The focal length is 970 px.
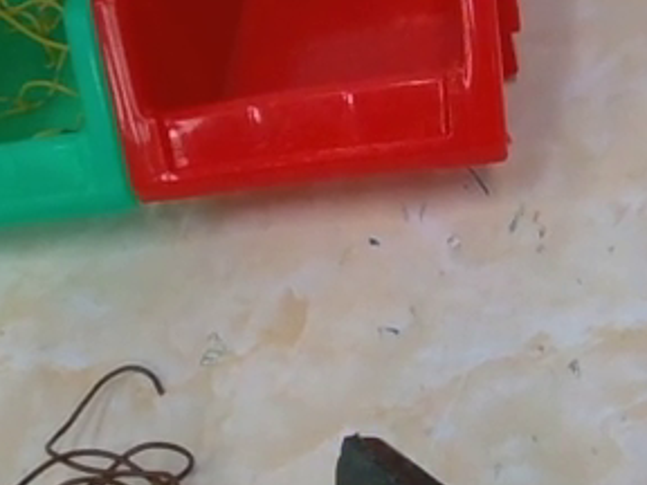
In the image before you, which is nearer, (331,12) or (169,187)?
(169,187)

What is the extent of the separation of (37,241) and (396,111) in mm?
157

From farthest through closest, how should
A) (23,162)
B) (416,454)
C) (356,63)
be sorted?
(356,63) → (23,162) → (416,454)

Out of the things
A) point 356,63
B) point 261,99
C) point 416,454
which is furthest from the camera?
point 356,63

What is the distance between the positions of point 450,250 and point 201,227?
0.299ft

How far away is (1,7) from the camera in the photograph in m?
0.419

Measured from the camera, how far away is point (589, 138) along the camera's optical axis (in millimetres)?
317

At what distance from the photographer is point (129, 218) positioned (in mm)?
360

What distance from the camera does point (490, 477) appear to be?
0.865 feet

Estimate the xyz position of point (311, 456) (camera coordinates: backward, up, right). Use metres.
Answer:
(-0.282, -0.063, -0.004)

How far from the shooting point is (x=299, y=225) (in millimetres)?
333

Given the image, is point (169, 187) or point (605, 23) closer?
point (169, 187)

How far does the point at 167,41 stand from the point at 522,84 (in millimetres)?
119

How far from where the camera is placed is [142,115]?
311 millimetres

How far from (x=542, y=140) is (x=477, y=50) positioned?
54mm

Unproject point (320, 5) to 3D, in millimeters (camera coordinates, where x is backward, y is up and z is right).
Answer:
(-391, 92, -3)

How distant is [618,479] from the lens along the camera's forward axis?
0.254m

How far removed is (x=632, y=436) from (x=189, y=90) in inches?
7.35

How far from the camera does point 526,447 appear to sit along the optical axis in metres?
0.266

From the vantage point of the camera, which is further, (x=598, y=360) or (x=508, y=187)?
(x=508, y=187)

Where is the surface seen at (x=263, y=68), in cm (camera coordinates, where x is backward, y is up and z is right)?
(-37.9, 6.6, -2.4)

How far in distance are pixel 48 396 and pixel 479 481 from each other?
14.9 centimetres

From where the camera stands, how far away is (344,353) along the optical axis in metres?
0.299
